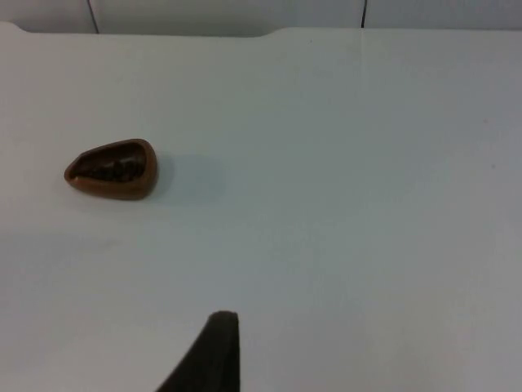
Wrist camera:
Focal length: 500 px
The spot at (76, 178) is 2.3 cm above the work surface.
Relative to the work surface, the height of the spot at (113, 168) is 2.1 cm.
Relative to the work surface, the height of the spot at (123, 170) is 2.0 cm.
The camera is 38.3 cm above the work surface.
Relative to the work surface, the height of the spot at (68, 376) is 0.0 cm.
